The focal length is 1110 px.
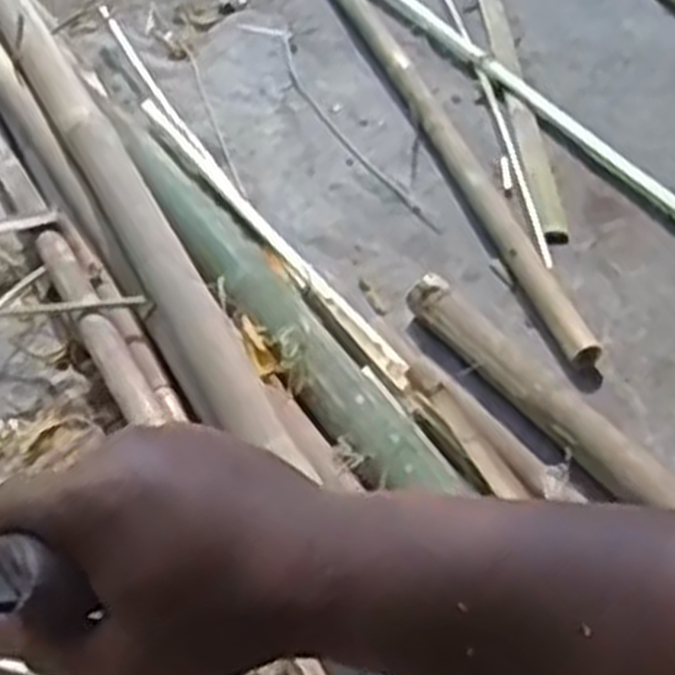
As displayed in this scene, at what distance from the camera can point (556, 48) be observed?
165.3cm

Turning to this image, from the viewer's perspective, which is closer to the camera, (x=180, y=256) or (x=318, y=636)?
(x=318, y=636)

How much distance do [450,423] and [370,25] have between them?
787 millimetres

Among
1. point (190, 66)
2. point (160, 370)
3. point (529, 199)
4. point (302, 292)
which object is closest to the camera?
point (160, 370)

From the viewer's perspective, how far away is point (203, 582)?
1.247 feet

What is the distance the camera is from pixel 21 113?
1.327m

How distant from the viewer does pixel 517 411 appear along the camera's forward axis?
1.092m

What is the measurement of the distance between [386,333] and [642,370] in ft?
0.902

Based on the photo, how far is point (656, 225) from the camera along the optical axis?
1352 mm

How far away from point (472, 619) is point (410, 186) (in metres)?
1.031

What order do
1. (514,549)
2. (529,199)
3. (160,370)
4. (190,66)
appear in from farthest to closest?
(190,66) > (529,199) > (160,370) > (514,549)

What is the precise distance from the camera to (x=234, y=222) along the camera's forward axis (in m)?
1.245

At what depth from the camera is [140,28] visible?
1.597m

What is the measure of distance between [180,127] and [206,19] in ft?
1.074

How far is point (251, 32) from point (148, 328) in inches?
25.42

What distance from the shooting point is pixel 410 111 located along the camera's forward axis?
1.433 m

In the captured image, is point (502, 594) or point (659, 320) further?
point (659, 320)

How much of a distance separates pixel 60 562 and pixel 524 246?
3.126ft

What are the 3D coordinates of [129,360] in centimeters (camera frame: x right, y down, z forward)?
(-19.6, 2.1, 106.4)

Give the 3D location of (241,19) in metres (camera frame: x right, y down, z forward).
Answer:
(-0.143, -0.472, 1.639)

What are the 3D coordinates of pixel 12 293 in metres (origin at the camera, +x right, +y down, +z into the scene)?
(-0.334, -0.045, 1.161)

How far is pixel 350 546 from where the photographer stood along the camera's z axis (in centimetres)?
37.4

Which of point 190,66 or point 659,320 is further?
point 190,66
